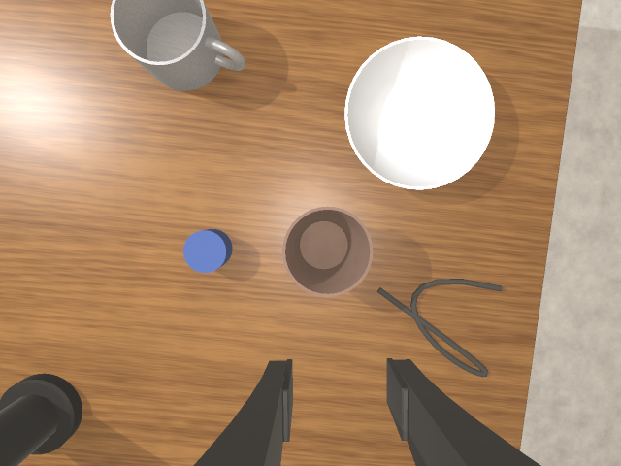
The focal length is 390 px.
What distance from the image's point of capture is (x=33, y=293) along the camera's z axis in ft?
1.53

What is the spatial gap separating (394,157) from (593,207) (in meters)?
1.07

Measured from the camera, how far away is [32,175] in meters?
0.46

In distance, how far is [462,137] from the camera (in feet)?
1.47

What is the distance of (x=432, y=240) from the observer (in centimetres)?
47.0

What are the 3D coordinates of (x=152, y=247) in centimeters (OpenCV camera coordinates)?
(-18.6, 1.7, 46.6)

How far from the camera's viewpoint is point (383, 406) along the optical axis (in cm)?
48.1

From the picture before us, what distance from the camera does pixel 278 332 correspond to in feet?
1.55

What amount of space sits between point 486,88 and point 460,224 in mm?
152

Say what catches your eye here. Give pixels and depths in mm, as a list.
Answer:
- cylinder (208, 250): 430 mm
- bowl (419, 113): 458 mm
- mug (173, 38): 449 mm
- cup (327, 251): 465 mm

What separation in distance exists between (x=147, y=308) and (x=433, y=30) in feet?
1.53

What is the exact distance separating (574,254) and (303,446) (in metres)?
1.12

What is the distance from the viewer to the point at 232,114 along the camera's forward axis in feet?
1.50

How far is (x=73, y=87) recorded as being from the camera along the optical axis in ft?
1.49

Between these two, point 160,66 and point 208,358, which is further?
point 208,358

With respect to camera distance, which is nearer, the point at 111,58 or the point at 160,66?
the point at 160,66

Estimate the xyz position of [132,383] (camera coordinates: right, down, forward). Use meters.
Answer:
(-0.214, 0.181, 0.475)
